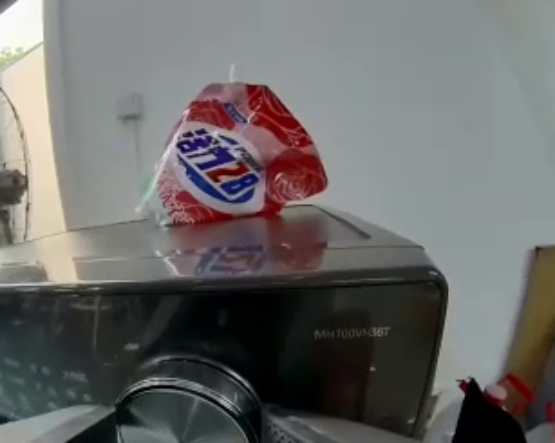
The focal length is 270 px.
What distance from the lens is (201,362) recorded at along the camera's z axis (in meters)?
0.09

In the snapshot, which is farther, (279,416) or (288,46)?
(288,46)

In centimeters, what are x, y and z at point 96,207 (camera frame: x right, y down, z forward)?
(-66.2, -8.0, 88.4)

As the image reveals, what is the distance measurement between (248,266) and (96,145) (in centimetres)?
102.3

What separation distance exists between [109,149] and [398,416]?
1055 millimetres

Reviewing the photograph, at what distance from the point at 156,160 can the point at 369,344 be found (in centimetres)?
91.4

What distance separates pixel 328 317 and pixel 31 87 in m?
1.98

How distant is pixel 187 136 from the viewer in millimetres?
362

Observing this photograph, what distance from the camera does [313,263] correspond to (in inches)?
4.03

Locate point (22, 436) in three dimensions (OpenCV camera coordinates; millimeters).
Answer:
(-61, 53, 35)

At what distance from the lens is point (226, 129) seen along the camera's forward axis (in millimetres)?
363

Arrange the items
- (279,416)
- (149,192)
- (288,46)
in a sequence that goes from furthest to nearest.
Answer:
(288,46) → (149,192) → (279,416)

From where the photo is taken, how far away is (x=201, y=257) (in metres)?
0.14

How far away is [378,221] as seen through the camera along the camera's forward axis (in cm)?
85.7

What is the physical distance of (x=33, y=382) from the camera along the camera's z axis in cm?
9.5

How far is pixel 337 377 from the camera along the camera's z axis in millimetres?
98

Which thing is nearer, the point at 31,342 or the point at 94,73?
the point at 31,342

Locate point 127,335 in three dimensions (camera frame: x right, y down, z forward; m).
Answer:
(-0.061, 0.047, 0.095)

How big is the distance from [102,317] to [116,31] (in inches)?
44.87

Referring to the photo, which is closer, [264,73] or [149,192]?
[149,192]

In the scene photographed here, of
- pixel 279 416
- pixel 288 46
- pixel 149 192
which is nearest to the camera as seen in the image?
pixel 279 416

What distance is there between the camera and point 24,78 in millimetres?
1171

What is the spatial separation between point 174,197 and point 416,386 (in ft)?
1.09
